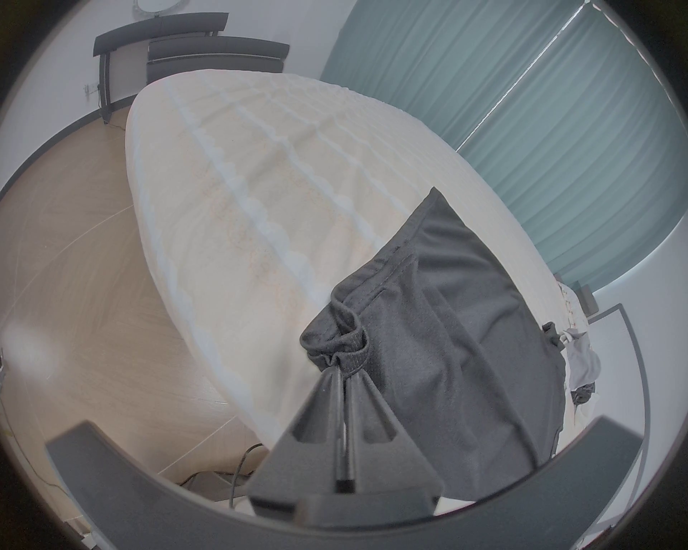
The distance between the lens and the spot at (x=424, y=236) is 19.4 cm.
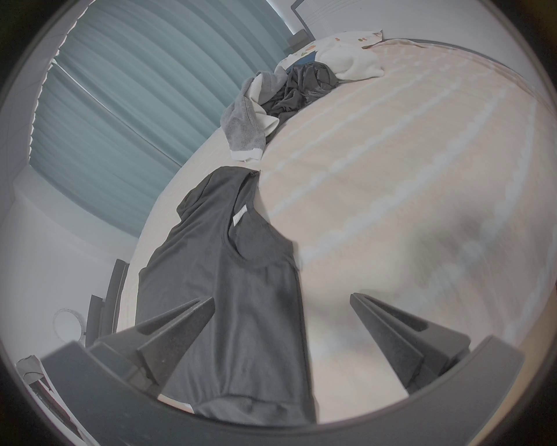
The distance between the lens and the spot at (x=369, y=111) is 17.9 cm.
